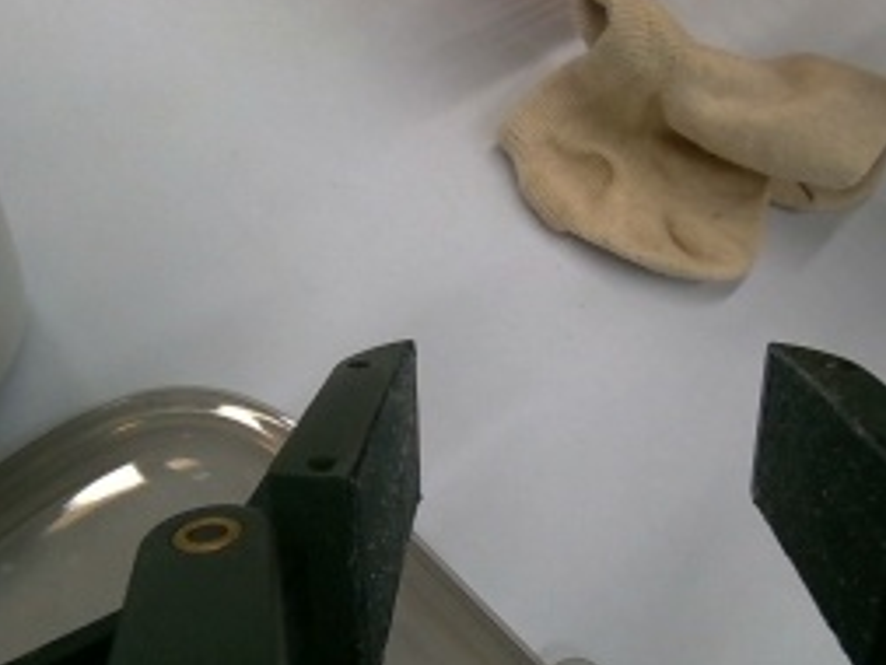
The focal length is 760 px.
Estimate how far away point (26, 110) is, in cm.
16.1
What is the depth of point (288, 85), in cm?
18.5
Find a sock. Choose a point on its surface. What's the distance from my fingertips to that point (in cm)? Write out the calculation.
Where the fingertips would meet: at (582, 405), depth: about 11.2 cm
Sock: at (702, 159), depth: about 21.0 cm
Ahead = object depth - fingertip depth = 21.0 - 11.2 = 9.8 cm
Right of the fingertips: about 4.2 cm
Down from the fingertips: about -6.7 cm
Total distance = sqrt(ahead^2 + right^2 + down^2) = sqrt(9.8^2 + 4.2^2 + (-6.7)^2) = 12.6 cm
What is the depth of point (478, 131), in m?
0.199
